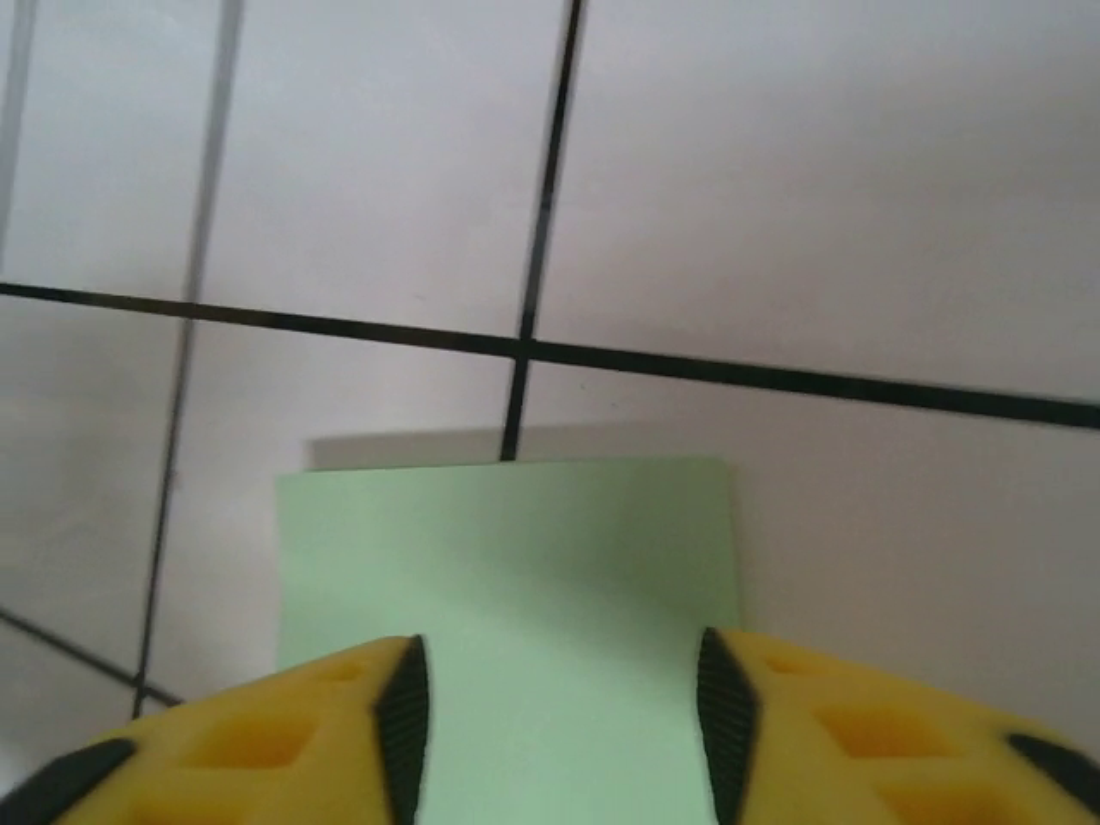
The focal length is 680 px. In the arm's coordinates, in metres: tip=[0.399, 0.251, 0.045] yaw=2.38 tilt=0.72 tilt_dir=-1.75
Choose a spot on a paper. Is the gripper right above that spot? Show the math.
Paper: pixel (562, 585)
Where the gripper would land: (636, 631)
Gap right in the image ≈ -0.014 m
Gap up in the image ≈ 0.007 m
Image right, in the arm's axes = (cos(yaw), sin(yaw)) = (cos(2.38), sin(2.38)) = (-0.724, 0.690)
Image up, in the arm's axes = (-sin(yaw), cos(yaw)) = (-0.690, -0.724)
Move = gap right × image right + gap up × image up = -0.014 × (-0.724, 0.690) + 0.007 × (-0.690, -0.724) = (0.005, -0.015) m
Goal = tip + move = (0.399, 0.251) + (0.005, -0.015) = (0.404, 0.236) m
Length of the move = √(0.005² + (-0.015)²) = 0.016 m
Lined up (within 0.02 m)? 0.016 < 0.02, so yes
